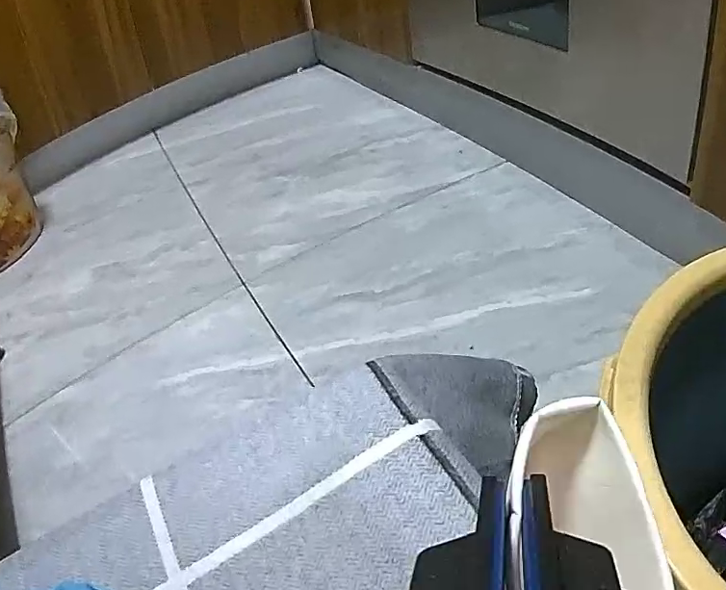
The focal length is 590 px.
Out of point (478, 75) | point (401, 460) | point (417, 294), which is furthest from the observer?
point (478, 75)

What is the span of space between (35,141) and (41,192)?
0.406 feet

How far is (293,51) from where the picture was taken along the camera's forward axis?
141.4cm

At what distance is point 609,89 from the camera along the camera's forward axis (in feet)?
2.090

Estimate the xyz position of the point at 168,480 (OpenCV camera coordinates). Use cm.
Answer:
(-10.3, 9.0, 28.1)

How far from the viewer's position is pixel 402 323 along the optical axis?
0.677 metres

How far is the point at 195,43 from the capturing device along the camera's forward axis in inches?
50.48

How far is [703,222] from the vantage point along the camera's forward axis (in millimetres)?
589

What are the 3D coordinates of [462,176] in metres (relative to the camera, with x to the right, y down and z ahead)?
(0.150, -0.185, 0.900)

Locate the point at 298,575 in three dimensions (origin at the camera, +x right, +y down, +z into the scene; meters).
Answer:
(-0.032, 0.116, 0.230)

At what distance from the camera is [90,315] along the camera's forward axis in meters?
0.832

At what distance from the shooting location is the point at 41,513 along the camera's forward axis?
57.4cm

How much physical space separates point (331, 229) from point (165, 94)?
2.452 ft

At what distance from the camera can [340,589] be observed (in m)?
0.221

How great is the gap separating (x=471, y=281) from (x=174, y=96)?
0.978 metres

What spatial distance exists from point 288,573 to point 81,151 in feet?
4.304

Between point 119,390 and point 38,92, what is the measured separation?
857 millimetres

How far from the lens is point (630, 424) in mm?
210

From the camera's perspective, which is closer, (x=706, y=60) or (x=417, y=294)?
(x=706, y=60)

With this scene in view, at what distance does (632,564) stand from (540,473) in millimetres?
32

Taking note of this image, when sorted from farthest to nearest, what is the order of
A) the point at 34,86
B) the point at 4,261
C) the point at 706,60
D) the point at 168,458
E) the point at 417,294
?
the point at 34,86
the point at 4,261
the point at 417,294
the point at 168,458
the point at 706,60

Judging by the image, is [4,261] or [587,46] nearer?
[587,46]

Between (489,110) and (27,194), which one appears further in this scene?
(27,194)
